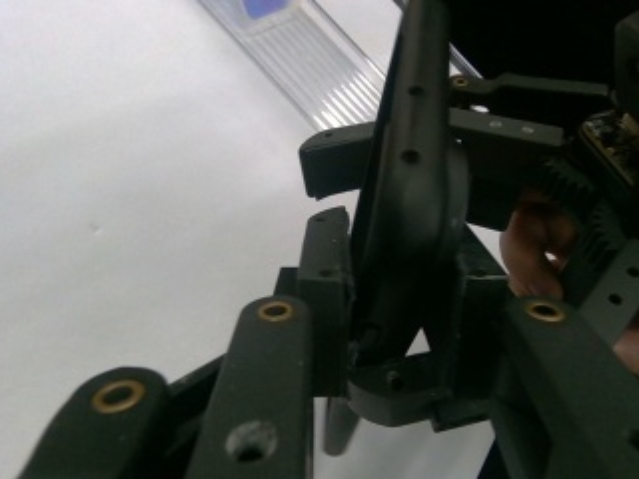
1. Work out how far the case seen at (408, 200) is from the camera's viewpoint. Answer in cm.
Around 7.7 cm
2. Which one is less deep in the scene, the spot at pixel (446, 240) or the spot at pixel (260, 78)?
The spot at pixel (446, 240)
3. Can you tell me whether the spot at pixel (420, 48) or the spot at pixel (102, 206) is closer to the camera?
The spot at pixel (420, 48)
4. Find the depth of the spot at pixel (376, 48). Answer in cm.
Around 40.9 cm
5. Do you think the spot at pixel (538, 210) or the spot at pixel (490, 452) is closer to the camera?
The spot at pixel (538, 210)
